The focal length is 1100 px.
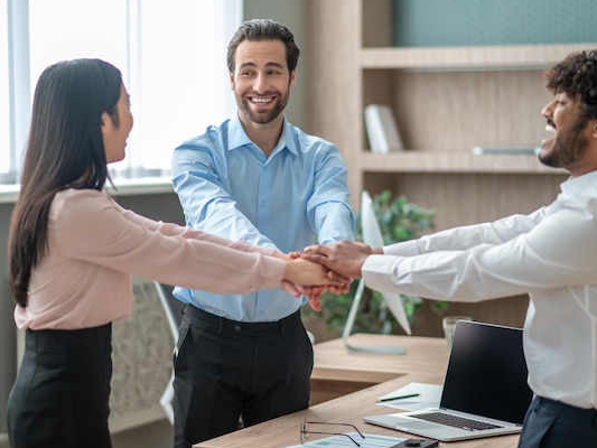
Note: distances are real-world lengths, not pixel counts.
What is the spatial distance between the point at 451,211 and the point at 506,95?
619 mm

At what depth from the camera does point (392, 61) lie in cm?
521

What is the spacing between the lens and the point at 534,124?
516 centimetres

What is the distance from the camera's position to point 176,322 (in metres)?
3.85

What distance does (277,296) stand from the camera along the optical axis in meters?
2.89

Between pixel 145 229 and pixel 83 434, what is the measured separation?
0.44m

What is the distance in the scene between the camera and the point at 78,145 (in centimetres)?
216

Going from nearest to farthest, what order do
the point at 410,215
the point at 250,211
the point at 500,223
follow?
the point at 500,223, the point at 250,211, the point at 410,215

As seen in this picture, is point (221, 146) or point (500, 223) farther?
point (221, 146)

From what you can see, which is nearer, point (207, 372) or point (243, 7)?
point (207, 372)

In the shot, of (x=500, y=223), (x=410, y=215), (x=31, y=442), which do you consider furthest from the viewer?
(x=410, y=215)

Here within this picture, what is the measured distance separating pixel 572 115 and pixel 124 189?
2.44 meters

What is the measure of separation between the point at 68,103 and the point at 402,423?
1.15 meters

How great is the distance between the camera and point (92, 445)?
2173 mm

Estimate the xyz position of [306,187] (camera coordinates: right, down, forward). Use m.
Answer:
(0.02, -0.10, 3.06)

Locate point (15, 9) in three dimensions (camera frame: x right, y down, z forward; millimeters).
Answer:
(-965, -730, 3761)

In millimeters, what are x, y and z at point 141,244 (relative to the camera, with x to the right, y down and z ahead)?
(-319, 42, 2250)

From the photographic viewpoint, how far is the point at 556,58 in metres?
4.85

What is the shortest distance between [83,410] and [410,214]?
285 centimetres

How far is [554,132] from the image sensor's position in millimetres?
2206

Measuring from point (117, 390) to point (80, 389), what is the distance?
214cm

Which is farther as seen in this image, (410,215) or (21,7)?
(410,215)

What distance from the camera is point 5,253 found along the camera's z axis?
3803 millimetres
